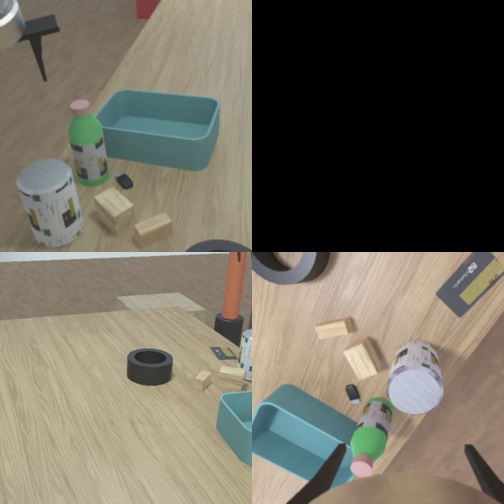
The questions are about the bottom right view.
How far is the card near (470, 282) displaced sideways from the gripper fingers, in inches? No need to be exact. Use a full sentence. The lateral move that lines the hand up with the card near (470, 282) is 4 in right.
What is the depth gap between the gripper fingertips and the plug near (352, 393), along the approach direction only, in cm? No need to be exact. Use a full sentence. In the gripper's forward direction, the gap from the tips to the plug near (352, 393) measures 29 cm.
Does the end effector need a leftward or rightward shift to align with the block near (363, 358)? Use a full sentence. Relative to the end effector, the block near (363, 358) falls on the left.
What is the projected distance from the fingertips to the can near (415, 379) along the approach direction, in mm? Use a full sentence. The approach depth from the fingertips to the can near (415, 379) is about 163 mm.
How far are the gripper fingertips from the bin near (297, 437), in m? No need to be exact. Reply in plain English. Straight-line range from the fingertips to the bin near (297, 437): 0.45 m.
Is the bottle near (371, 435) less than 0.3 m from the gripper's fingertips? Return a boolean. true
